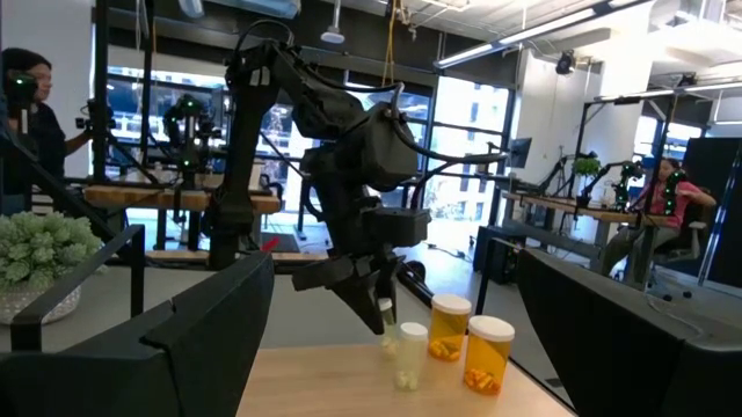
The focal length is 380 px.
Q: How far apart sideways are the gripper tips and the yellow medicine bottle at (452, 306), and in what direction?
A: Around 3.3 inches right.
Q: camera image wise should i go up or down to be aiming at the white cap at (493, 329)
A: Down, in the camera frame.
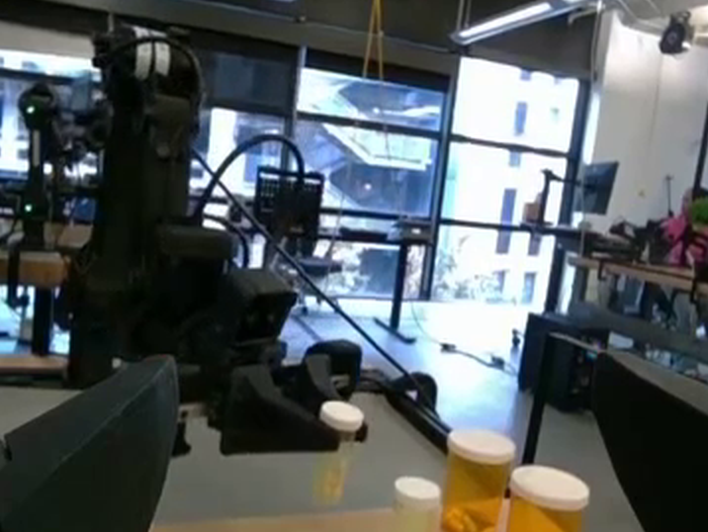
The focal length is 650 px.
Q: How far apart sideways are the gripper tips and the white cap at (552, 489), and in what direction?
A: Around 4.5 inches right.
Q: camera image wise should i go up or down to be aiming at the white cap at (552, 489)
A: Down, in the camera frame.
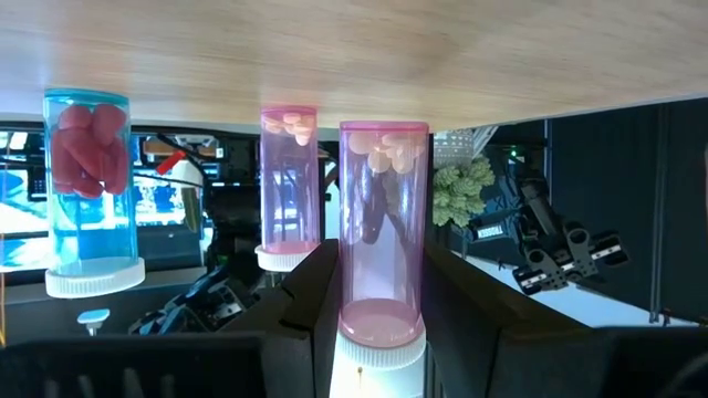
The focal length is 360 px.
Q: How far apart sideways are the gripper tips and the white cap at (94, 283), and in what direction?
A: Around 3.5 inches left.
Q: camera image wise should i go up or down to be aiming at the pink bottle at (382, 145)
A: Up, in the camera frame.
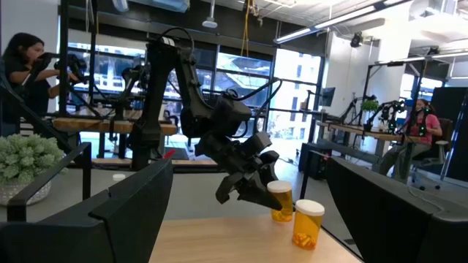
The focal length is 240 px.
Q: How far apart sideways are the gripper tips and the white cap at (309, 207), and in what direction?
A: Around 4.6 inches right.
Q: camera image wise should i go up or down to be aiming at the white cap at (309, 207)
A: Down, in the camera frame.
